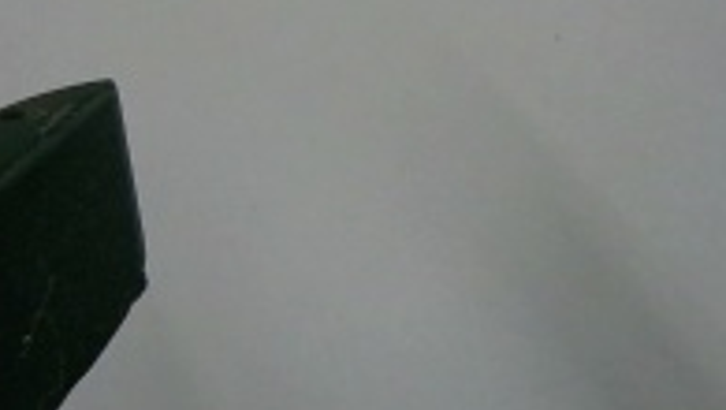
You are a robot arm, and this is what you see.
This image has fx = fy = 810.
Measured from the camera, point (590, 370) is 6.3 in away.
The nearer to the camera, of point (549, 210) and point (277, 20), is point (549, 210).
The camera is separated from point (210, 65) by 8.1 in.
The estimated depth of point (515, 285) from the camera is 6.6 in.
distance from point (210, 65) to point (363, 87) is roughly 1.6 in
In camera coordinates, point (206, 244) has a depth of 7.4 in.
